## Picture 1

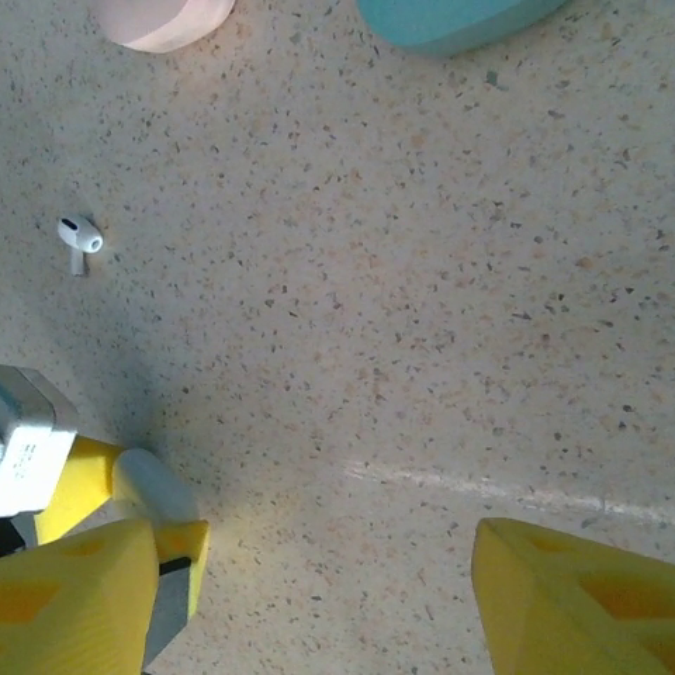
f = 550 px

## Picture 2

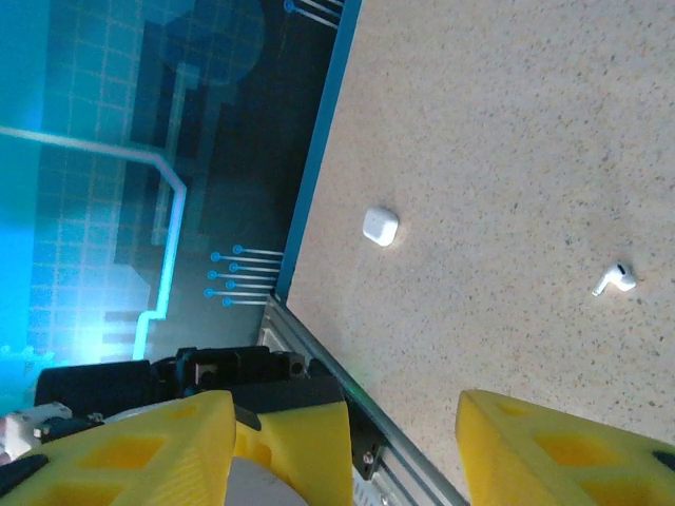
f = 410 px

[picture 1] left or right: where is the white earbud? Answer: left
